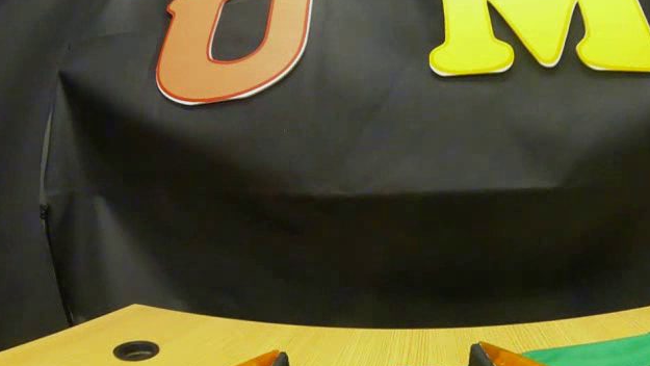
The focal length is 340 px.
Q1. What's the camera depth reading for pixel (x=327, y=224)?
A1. It's 15.9 inches away.

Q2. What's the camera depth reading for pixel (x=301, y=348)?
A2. It's 12.4 inches away.

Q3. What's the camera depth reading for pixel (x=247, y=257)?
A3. It's 17.4 inches away.

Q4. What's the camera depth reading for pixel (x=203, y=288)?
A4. It's 18.5 inches away.

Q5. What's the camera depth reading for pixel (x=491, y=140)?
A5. It's 13.4 inches away.

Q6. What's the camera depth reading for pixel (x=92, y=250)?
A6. It's 20.8 inches away.

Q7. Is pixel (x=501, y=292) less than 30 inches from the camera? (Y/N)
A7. Y

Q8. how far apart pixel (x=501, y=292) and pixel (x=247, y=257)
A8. Around 13.3 inches.

